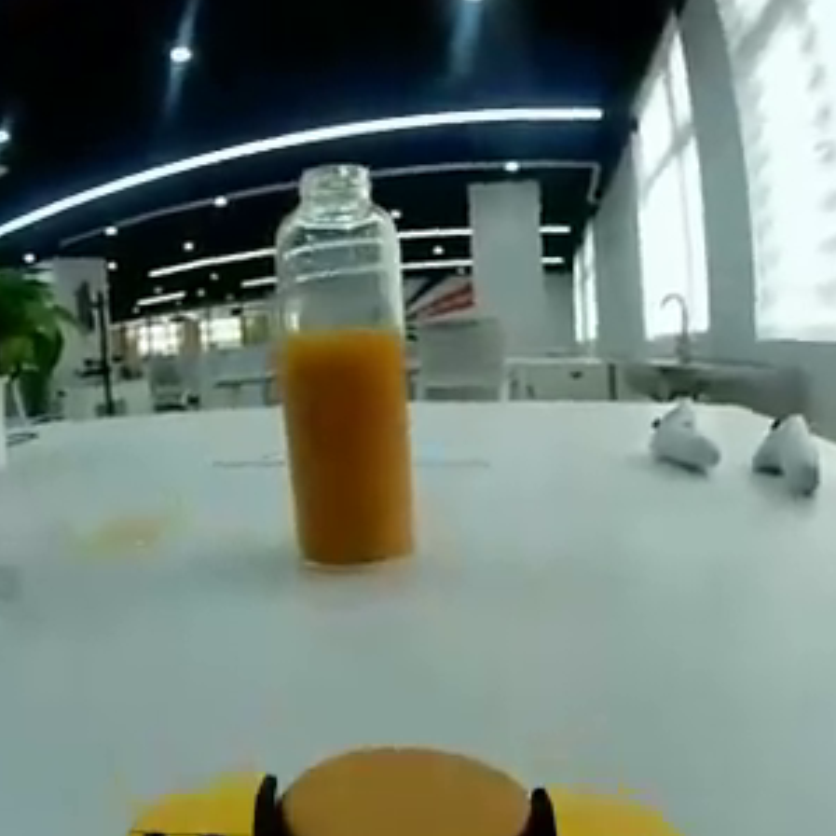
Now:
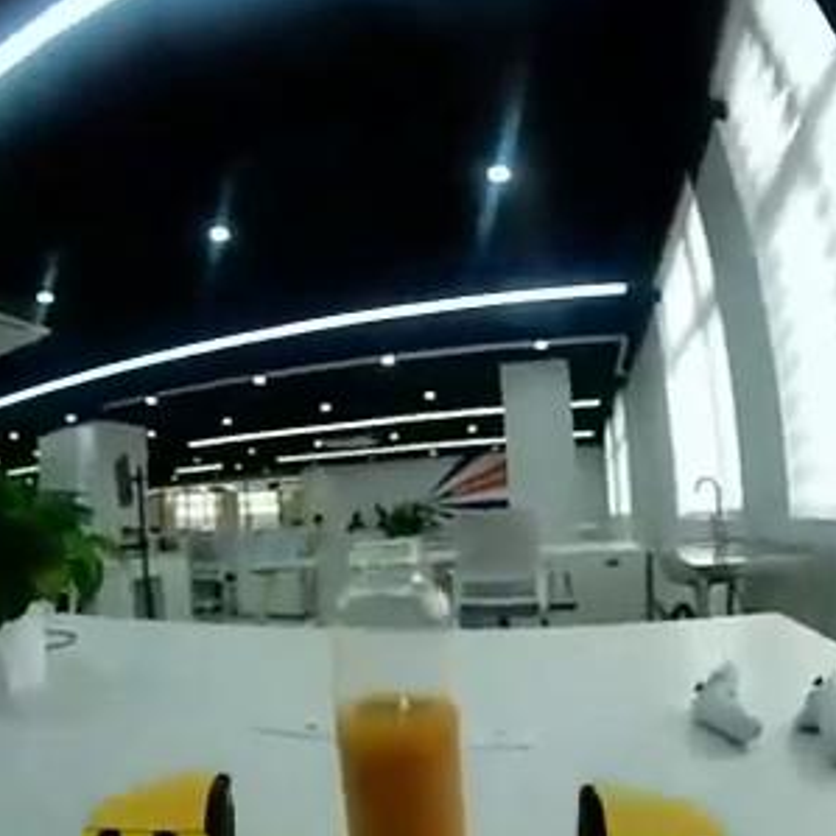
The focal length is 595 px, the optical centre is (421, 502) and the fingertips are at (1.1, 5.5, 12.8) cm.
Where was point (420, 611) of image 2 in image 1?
[362, 253]
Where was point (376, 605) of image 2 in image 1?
[318, 253]
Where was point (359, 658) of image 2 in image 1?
[302, 304]
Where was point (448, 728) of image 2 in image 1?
[391, 352]
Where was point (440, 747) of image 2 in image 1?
[382, 368]
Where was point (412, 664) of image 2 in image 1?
[354, 301]
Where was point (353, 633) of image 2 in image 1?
[296, 283]
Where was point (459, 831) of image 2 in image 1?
[407, 473]
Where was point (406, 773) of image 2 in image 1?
[346, 386]
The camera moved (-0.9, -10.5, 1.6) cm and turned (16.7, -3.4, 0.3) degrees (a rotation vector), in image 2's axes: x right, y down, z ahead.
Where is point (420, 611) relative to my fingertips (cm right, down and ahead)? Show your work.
In image 1: (362, 253)
Lens distortion: too large to triangulate
Depth: about 28.0 cm
Right of the camera = (x - centre x) * depth / focal length = (420 - 421) * 28.0 / 595 = 0.0 cm
Down from the camera = (y - centre y) * depth / focal length = (611 - 502) * 28.0 / 595 = 5.1 cm
From the fingertips = (right, down, depth) - fingertips = (0.0, 5.1, 28.0) - (1.1, 5.5, 12.8) = (-1.1, -0.4, 15.2) cm
Between the fingers? no
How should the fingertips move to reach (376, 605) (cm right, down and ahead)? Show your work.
In image 1: (318, 253)
Lens distortion: too large to triangulate
Depth: about 28.1 cm
Right of the camera = (x - centre x) * depth / focal length = (376 - 421) * 28.1 / 595 = -2.1 cm
Down from the camera = (y - centre y) * depth / focal length = (605 - 502) * 28.1 / 595 = 4.9 cm
From the fingertips = (right, down, depth) - fingertips = (-2.1, 4.9, 28.1) - (1.1, 5.5, 12.8) = (-3.2, -0.6, 15.3) cm
Between the fingers? no
